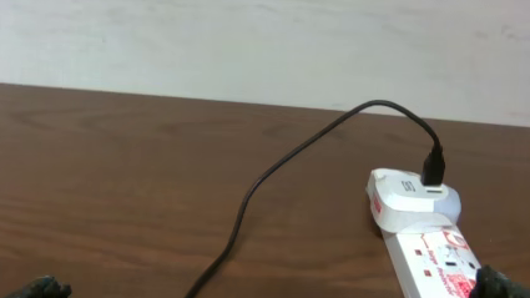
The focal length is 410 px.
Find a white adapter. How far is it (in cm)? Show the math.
Location: (415, 210)
Opposite edges: (397, 276), (470, 251)
Apparent size = √((470 − 397)² + (276 − 251)²) = 77 px
Real size ≈ 6.2 cm
Depth = focal length × real size / apparent size = 410 × 6.2 / 77 = 33.0 cm
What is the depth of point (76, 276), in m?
0.31
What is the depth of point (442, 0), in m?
0.54
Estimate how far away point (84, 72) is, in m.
0.60
